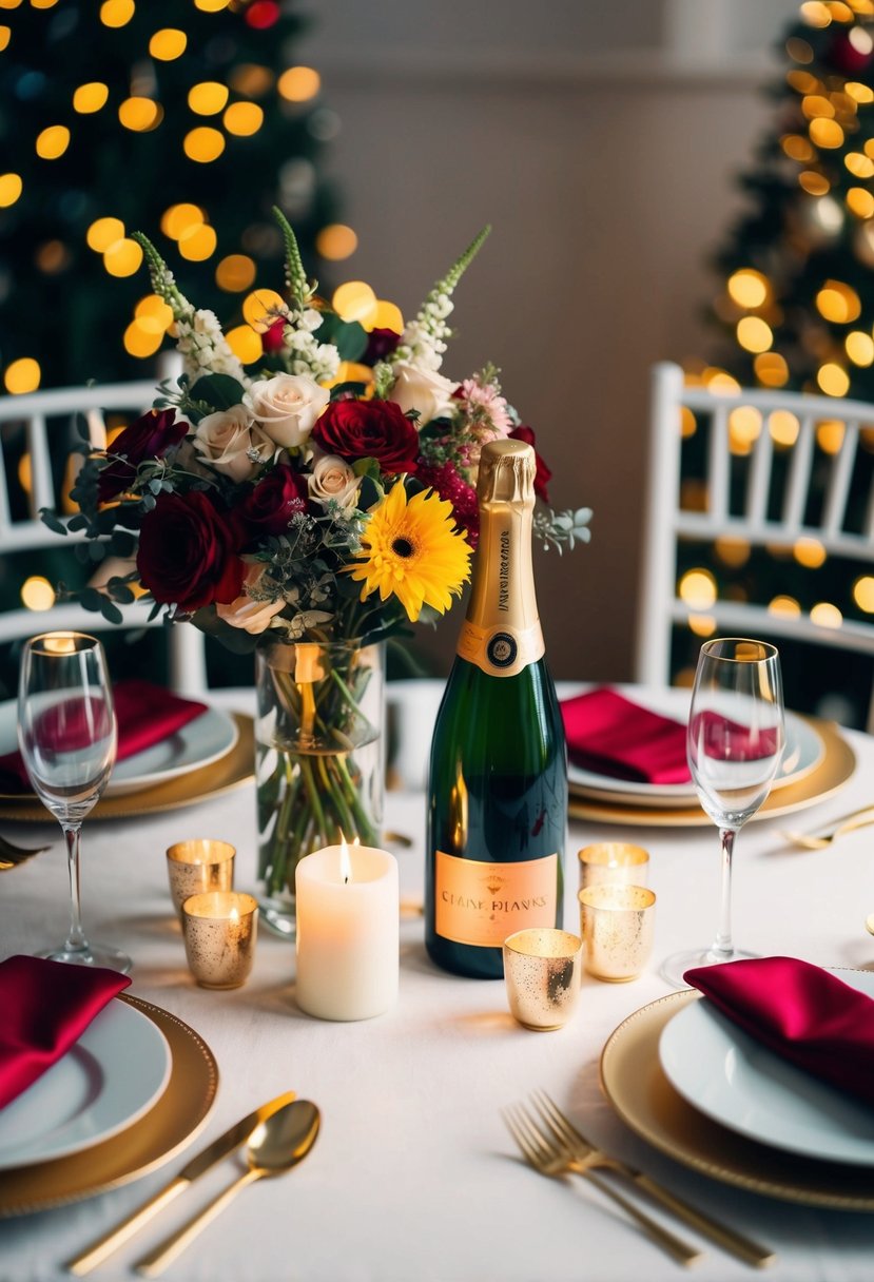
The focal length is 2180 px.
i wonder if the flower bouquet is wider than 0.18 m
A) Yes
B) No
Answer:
A
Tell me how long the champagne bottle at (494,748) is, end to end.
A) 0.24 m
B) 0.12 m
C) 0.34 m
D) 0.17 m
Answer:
C
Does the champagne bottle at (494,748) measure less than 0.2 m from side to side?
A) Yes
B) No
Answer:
A
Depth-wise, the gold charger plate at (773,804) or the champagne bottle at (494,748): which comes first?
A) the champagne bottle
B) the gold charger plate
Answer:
A
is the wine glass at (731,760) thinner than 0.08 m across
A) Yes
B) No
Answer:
A
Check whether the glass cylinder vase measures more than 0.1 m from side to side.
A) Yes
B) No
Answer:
B
